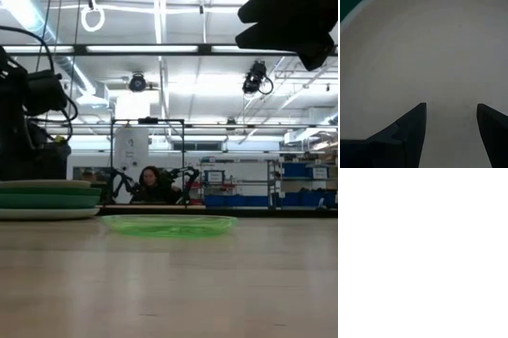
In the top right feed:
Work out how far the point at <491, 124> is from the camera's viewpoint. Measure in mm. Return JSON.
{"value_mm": 80}
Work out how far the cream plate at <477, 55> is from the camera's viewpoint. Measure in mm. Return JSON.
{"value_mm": 136}
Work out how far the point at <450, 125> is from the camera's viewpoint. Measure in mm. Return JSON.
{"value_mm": 132}
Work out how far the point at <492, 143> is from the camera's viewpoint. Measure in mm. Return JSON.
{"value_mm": 79}
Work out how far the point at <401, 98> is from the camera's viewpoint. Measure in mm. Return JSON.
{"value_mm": 136}
